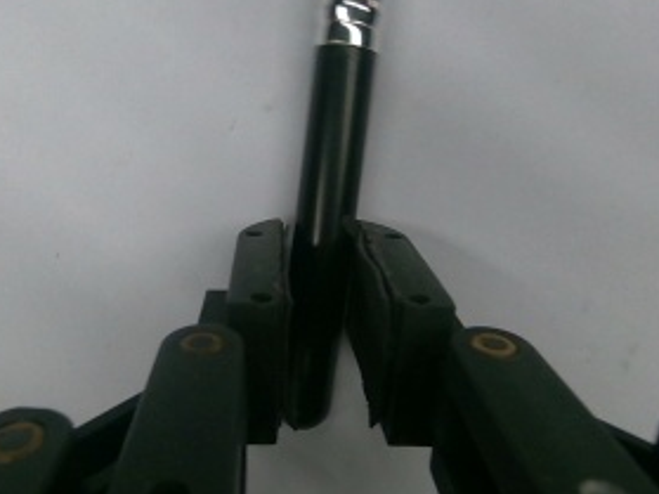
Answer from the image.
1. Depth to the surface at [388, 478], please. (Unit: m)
Its depth is about 0.11 m.
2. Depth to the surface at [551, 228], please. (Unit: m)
Its depth is about 0.11 m.
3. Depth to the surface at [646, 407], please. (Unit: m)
Its depth is about 0.12 m.
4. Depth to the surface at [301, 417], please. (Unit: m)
Its depth is about 0.10 m.
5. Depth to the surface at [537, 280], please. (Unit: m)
Its depth is about 0.11 m.
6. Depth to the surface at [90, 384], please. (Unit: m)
Its depth is about 0.11 m.
